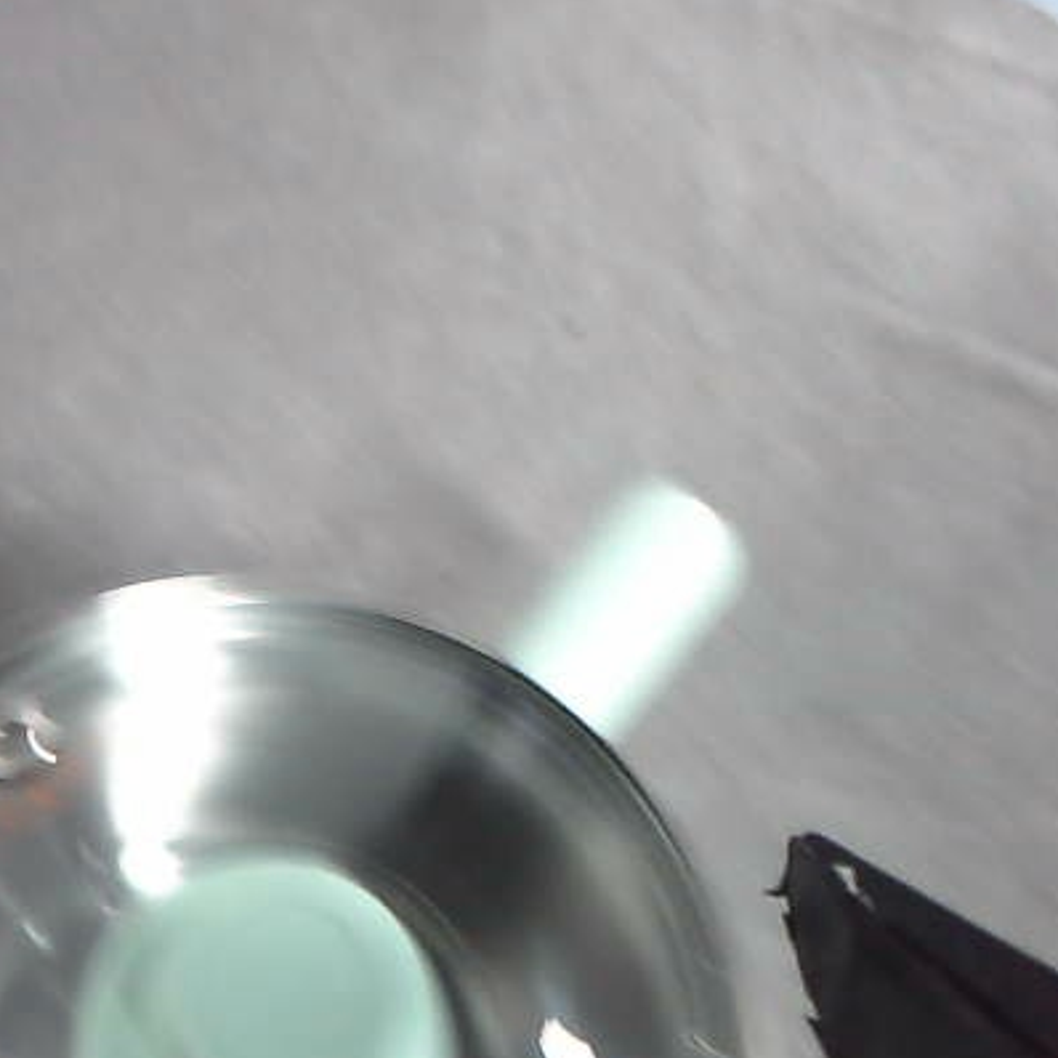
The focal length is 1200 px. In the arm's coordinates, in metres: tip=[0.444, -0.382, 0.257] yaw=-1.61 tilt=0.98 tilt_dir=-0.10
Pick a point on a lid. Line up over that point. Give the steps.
Lid: at (277, 937)
Where the gripper would land: (351, 1006)
Gap right in the image ≈ -0.010 m
Gap up in the image ≈ 0.008 m
Image right, in the arm's axes = (cos(yaw), sin(yaw)) = (cos(-1.61), sin(-1.61)) = (-0.039, -0.999)
Image up, in the arm's axes = (-sin(yaw), cos(yaw)) = (0.999, -0.039)
Move = gap right × image right + gap up × image up = -0.010 × (-0.039, -0.999) + 0.008 × (0.999, -0.039) = (0.008, 0.010) m
Target = tip + move = (0.444, -0.382) + (0.008, 0.010) = (0.452, -0.372) m
Distance to move = √(0.008² + 0.010²) = 0.013 m
Already lined up (within 0.02 m)? 0.013 < 0.02, so yes
